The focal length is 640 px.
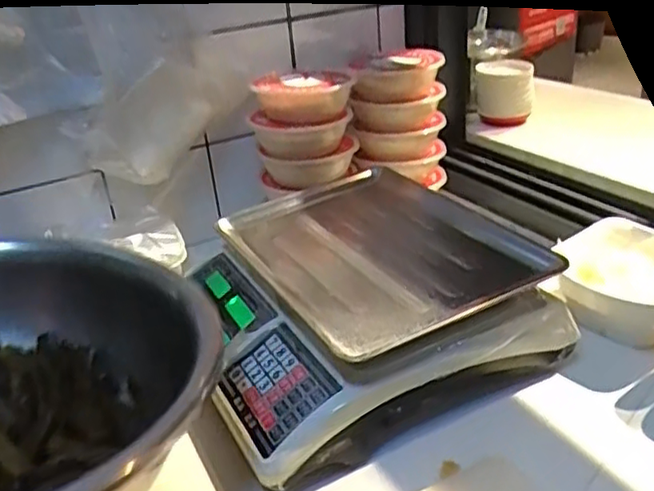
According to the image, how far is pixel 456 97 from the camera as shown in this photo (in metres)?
1.097

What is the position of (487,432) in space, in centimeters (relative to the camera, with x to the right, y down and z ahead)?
(14.2, 16.6, 56.9)

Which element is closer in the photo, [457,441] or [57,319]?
[457,441]

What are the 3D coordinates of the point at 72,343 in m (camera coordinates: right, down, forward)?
(-0.256, 0.098, 0.643)

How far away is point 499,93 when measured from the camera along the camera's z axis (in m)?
1.110

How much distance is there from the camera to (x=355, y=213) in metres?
0.877

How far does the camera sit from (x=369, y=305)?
584mm

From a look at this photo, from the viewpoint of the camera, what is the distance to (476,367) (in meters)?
0.575

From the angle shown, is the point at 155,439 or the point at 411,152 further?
the point at 411,152

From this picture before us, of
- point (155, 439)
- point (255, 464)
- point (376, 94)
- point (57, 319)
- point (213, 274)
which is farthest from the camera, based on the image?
point (376, 94)

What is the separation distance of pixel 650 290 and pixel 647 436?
17.6cm

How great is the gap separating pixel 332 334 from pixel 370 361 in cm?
3.9

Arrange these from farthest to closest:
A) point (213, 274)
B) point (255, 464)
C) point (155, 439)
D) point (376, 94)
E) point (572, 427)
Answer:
point (376, 94) → point (213, 274) → point (572, 427) → point (255, 464) → point (155, 439)

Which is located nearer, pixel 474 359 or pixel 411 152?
pixel 474 359

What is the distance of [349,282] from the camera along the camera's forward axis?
2.032ft

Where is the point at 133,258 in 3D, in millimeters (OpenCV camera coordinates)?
(-185, 13, 612)

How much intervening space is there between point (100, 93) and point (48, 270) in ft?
0.738

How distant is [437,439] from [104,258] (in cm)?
35.4

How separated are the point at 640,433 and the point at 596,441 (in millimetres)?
43

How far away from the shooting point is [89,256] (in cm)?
61.8

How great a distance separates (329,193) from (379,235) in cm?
18.0

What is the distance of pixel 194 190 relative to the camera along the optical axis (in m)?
1.045

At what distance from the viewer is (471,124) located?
1.150m
